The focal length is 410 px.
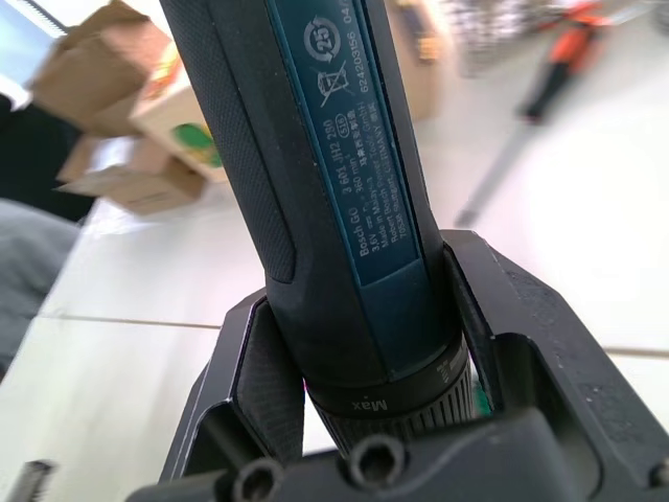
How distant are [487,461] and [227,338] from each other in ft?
0.15

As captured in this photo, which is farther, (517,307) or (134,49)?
(134,49)

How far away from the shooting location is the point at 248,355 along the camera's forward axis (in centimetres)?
6.7

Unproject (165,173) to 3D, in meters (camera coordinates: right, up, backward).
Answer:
(-0.188, 0.083, -0.440)

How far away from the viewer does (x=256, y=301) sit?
0.08 meters

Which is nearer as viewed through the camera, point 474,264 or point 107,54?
point 474,264

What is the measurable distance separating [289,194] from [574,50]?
1.090 ft

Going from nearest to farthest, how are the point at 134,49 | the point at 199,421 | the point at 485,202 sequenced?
1. the point at 199,421
2. the point at 485,202
3. the point at 134,49

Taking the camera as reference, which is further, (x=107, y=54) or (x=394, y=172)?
(x=107, y=54)

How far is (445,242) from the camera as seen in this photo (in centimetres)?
7.8

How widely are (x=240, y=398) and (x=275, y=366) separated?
0.01 meters

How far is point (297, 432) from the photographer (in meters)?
0.07

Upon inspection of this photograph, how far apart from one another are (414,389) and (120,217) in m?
0.48

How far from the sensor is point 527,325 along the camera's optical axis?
5.8 cm

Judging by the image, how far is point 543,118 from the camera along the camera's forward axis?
30.2 centimetres

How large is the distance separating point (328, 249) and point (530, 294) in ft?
0.10

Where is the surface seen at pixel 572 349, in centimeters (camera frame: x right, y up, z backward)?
(3.2, -1.4, -5.5)

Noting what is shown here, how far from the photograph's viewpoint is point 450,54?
1.217ft

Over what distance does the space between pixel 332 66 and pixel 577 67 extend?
1.060 ft

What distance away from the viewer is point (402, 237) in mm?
67

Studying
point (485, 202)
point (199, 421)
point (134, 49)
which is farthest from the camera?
point (134, 49)

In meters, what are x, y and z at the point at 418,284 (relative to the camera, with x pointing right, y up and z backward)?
(0.014, -0.006, -0.071)

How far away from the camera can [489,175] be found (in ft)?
0.96
